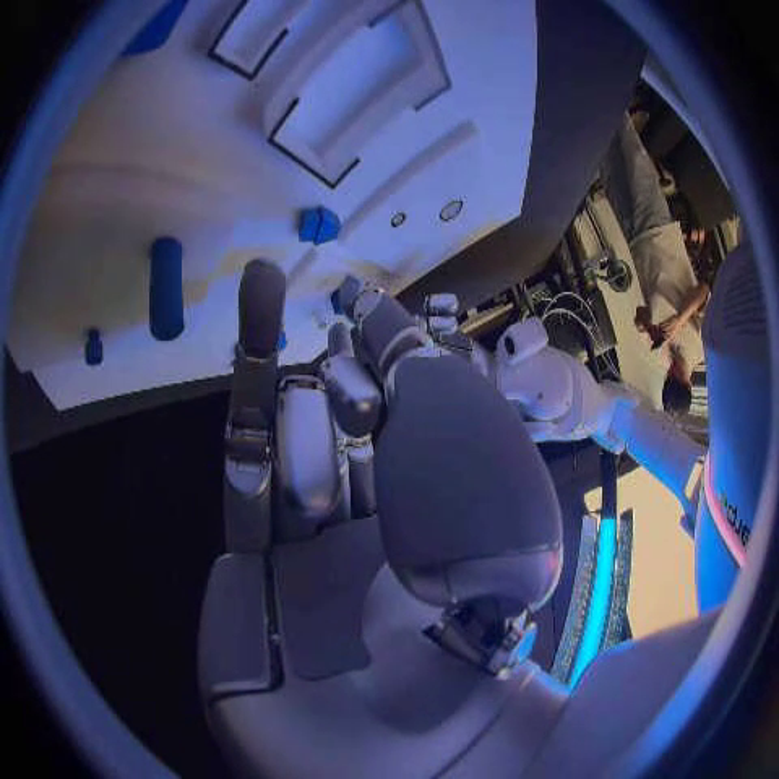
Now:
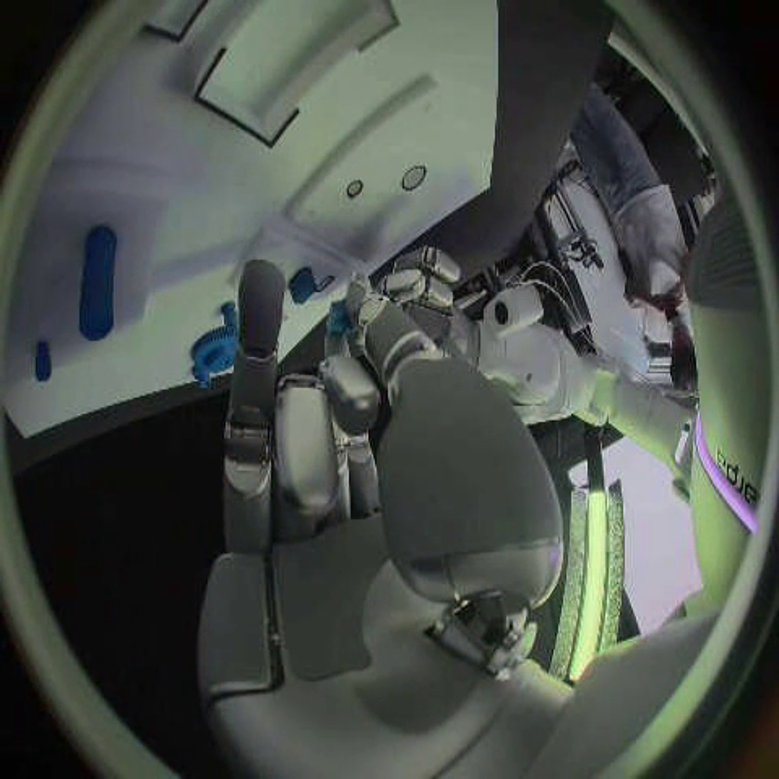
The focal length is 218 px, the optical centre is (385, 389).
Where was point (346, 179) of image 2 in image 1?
[392, 212]
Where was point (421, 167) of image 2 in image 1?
[458, 202]
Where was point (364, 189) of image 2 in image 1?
[406, 220]
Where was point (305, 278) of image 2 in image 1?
[345, 294]
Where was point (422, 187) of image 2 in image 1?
[458, 218]
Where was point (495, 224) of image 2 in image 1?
[524, 247]
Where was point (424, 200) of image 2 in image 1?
[458, 229]
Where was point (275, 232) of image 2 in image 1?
[323, 255]
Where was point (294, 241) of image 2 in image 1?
[340, 262]
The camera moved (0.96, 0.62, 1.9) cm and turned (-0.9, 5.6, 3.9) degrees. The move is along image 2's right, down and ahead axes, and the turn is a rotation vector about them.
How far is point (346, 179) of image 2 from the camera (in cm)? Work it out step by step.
Match in image 1: (392, 212)
Lens distortion: too large to triangulate
Depth ≈ 11.5 cm
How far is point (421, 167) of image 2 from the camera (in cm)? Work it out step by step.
Match in image 1: (458, 202)
Lens distortion: too large to triangulate
Depth ≈ 13.4 cm
